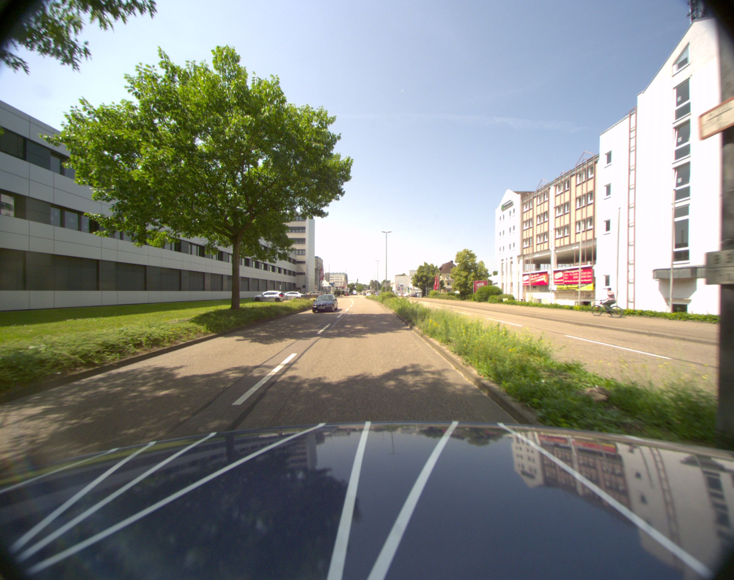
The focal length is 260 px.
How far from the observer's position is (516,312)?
65.5 ft

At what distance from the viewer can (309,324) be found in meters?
13.2

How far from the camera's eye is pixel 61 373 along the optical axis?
477 centimetres

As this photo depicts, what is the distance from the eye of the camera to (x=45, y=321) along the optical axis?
1137 cm

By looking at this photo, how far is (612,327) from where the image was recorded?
1208 centimetres

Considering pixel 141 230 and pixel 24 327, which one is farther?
pixel 141 230

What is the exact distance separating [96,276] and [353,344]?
2178cm

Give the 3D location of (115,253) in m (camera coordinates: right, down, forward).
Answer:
(-19.22, -3.01, 19.61)

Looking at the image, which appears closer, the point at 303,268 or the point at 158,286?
the point at 158,286

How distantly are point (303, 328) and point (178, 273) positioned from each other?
22329mm

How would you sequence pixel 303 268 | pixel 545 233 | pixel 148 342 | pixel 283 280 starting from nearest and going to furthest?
1. pixel 148 342
2. pixel 545 233
3. pixel 283 280
4. pixel 303 268

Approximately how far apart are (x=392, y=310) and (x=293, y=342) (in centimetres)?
1183

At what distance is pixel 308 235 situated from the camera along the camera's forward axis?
73869mm

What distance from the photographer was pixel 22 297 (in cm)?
1427

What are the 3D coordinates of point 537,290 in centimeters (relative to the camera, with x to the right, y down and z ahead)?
(2568, -35, 3928)

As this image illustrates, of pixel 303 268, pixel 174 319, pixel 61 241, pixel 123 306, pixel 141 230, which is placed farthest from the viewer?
pixel 303 268

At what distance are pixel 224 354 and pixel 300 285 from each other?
69.3m

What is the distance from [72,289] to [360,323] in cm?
1943

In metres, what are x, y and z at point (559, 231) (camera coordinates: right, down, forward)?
(25.47, -8.13, 34.31)

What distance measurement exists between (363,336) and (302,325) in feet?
15.4

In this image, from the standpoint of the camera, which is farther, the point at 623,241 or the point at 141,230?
the point at 623,241

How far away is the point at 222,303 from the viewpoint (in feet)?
85.3

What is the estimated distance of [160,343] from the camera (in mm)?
7189
